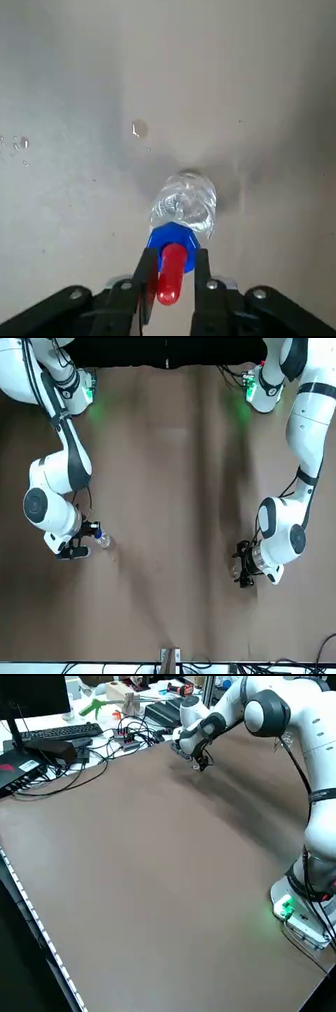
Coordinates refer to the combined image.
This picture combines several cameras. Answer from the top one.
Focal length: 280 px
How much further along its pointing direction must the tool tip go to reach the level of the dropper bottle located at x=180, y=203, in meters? 0.061 m
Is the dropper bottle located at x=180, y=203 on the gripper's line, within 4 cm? yes
